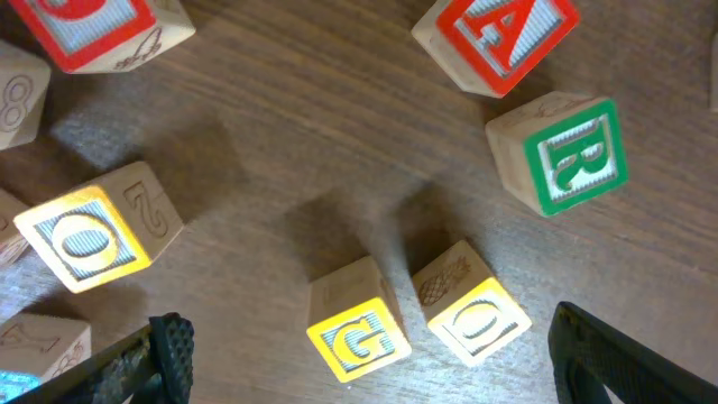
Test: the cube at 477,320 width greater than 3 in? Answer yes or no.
no

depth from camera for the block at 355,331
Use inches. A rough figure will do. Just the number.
5

